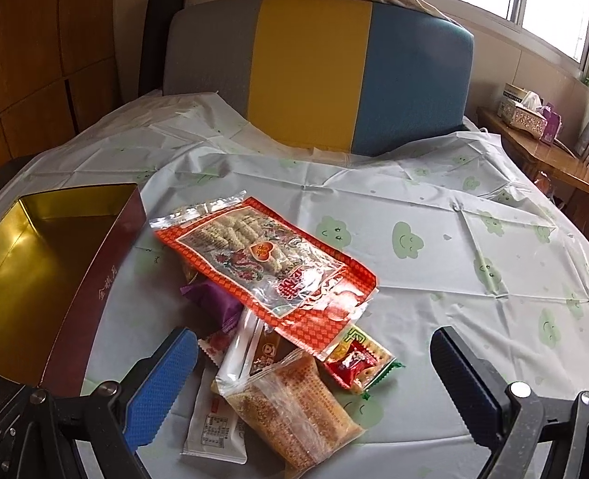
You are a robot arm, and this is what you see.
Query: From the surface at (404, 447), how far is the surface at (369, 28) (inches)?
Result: 40.0 inches
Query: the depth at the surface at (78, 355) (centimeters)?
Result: 18.8 centimeters
